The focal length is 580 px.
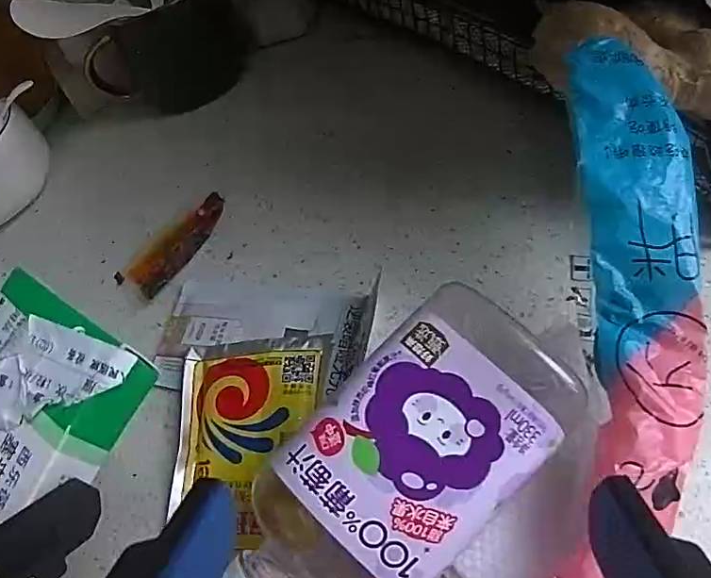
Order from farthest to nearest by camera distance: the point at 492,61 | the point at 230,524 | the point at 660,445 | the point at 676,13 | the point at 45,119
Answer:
the point at 45,119 > the point at 492,61 > the point at 676,13 > the point at 660,445 > the point at 230,524

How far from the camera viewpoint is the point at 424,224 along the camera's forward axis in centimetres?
28.0

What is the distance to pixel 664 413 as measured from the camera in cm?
16.1

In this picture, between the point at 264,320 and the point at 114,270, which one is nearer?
the point at 264,320

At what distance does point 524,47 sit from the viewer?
277 mm

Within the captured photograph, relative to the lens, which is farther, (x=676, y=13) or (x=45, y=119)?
(x=45, y=119)

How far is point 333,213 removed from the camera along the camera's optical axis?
29.8cm

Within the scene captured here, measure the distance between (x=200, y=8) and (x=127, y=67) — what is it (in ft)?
0.251

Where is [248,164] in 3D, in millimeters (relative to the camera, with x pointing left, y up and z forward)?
(65, 75, 337)

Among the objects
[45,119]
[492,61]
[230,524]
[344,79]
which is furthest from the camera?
[45,119]

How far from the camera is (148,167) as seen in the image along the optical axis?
0.361 m

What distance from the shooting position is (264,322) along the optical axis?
0.867ft

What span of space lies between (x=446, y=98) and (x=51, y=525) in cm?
31.1

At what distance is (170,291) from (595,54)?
0.759ft

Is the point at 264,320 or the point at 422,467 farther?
the point at 264,320

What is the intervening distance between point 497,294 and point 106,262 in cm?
22.3

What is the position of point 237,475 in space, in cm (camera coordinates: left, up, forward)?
(4.9, -7.5, 22.3)

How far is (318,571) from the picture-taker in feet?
0.531

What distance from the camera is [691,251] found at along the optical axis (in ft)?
0.558

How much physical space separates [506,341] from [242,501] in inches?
4.93

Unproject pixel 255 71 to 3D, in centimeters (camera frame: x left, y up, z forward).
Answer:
(7.6, 15.9, 39.7)

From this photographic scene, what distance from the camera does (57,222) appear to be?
356 millimetres

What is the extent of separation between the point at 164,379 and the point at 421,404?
146 millimetres
